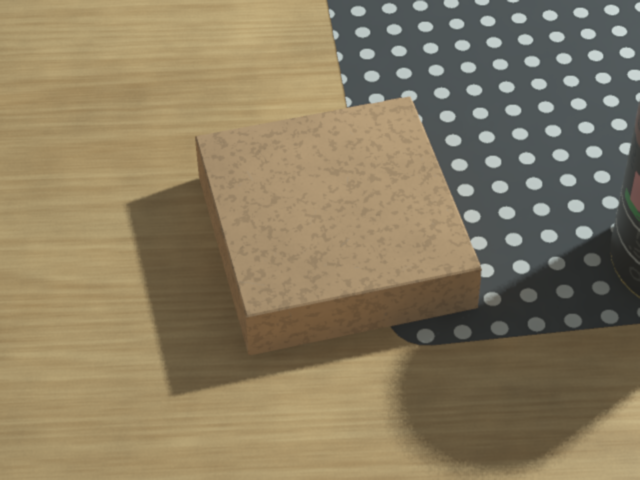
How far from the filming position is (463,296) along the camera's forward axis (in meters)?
0.739

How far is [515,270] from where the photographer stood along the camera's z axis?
30.08 inches

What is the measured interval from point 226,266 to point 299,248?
0.132ft

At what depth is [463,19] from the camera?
0.880 metres

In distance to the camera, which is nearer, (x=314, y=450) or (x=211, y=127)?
(x=314, y=450)

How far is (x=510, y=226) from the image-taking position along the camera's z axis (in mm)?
782

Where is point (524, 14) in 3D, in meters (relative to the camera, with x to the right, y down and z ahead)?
(0.113, -0.125, 0.882)

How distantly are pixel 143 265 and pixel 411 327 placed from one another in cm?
13.4

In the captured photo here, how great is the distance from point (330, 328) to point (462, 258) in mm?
69

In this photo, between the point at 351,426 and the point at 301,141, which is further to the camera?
the point at 301,141

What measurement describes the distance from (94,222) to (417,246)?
0.542 feet

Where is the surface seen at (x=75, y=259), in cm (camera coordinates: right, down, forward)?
(-11.8, 0.9, 77.1)

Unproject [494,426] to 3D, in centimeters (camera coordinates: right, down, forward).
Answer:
(7.8, 8.3, 70.7)

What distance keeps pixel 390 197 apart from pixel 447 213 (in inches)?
1.12

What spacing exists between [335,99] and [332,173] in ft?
0.286

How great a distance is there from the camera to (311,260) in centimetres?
73.0

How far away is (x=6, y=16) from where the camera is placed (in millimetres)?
885

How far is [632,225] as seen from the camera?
72.5cm

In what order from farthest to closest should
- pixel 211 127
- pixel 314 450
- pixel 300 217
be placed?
1. pixel 211 127
2. pixel 300 217
3. pixel 314 450

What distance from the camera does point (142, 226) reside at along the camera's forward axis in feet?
2.574

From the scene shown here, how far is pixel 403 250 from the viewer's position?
733mm

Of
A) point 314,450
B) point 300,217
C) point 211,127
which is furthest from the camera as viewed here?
point 211,127

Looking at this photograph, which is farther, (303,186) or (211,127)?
(211,127)
